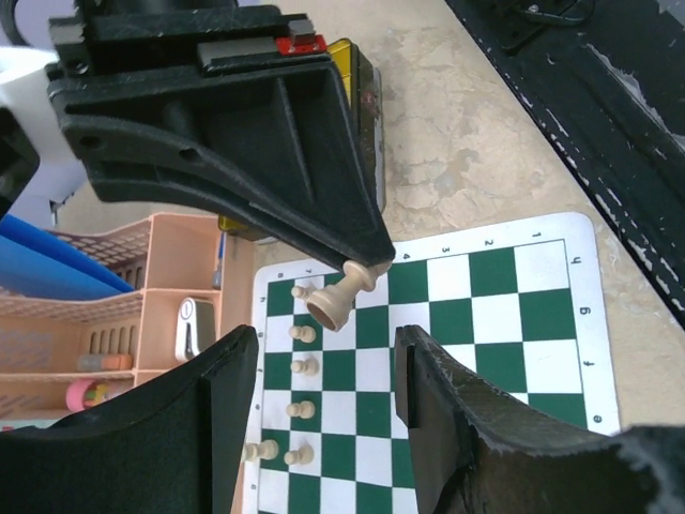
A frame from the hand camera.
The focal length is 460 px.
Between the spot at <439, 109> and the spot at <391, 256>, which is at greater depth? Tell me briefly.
Probably the spot at <439, 109>.
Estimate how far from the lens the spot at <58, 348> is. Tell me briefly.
Roughly 0.634 meters from the viewpoint.
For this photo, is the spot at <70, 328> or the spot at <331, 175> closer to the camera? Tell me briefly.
The spot at <331, 175> is the nearer one.
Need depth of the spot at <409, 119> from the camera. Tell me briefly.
The spot at <409, 119> sits about 0.444 meters away.
